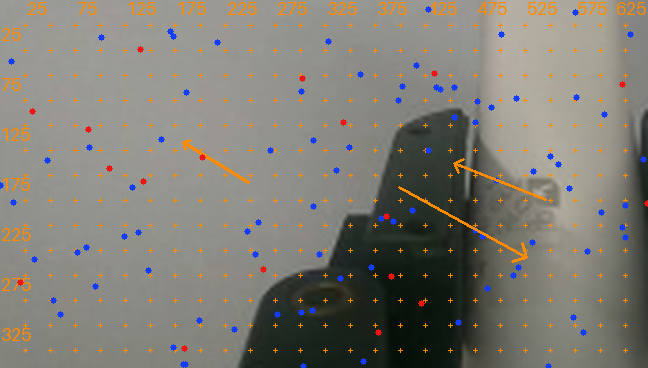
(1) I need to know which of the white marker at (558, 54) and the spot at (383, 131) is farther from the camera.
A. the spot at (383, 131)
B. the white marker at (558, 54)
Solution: A
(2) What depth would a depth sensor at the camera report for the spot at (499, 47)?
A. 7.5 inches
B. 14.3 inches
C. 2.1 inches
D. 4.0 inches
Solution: D
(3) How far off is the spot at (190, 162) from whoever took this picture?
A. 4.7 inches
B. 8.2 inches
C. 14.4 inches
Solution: B
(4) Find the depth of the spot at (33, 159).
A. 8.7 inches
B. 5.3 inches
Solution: A
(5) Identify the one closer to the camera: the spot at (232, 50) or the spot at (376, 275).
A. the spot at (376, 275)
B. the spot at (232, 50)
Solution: A
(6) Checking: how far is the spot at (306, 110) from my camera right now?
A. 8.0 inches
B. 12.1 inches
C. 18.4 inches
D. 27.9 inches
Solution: A
